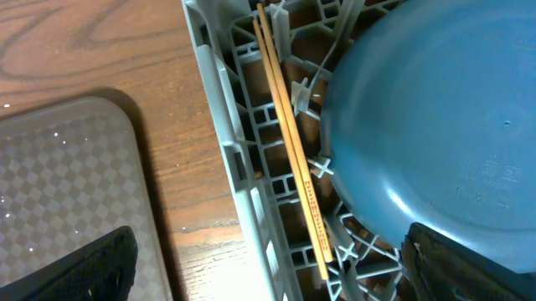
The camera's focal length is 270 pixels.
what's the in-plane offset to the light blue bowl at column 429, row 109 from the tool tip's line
0.09m right, 0.03m up.
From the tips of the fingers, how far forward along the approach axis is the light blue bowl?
0.08m.
